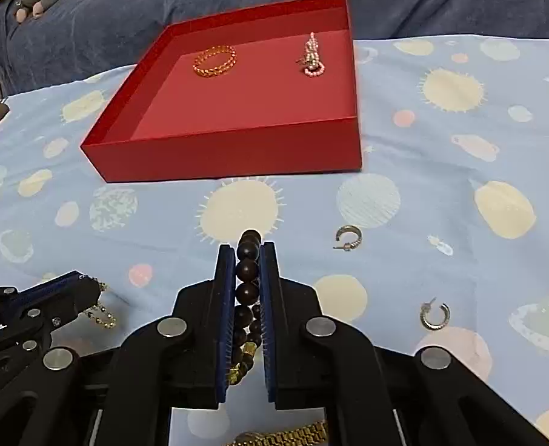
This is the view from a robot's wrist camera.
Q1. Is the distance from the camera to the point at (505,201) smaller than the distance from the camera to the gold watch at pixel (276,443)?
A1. nope

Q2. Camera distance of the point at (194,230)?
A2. 0.28 metres or so.

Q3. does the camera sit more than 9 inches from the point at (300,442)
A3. nope

